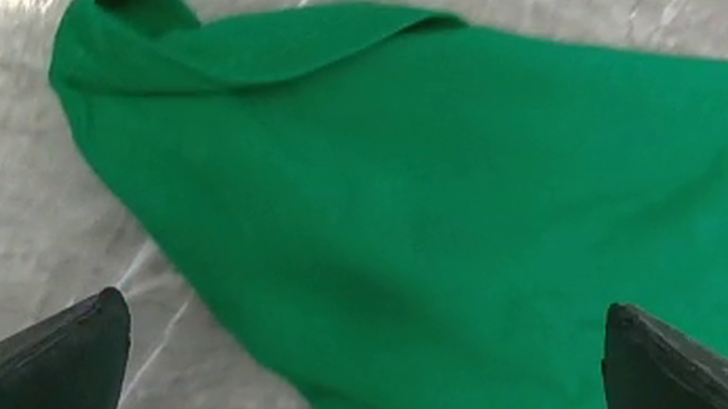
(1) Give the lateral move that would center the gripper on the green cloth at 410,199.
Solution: Approximately 9 mm right.
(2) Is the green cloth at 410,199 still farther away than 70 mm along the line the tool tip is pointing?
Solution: Yes
